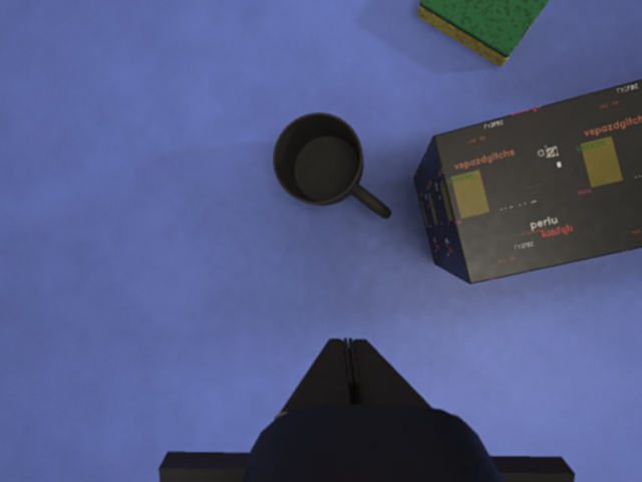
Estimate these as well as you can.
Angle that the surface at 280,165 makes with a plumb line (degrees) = 2
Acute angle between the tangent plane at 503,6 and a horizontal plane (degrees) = 0
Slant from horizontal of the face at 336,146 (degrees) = 0
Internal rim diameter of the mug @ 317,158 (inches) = 2.8
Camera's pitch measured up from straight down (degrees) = 9
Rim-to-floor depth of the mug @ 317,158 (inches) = 2.2
